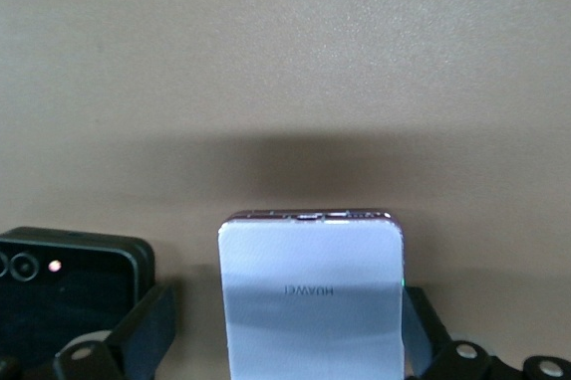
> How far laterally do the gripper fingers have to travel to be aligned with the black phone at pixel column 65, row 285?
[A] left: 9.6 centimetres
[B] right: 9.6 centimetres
[A] left: 9.6 centimetres
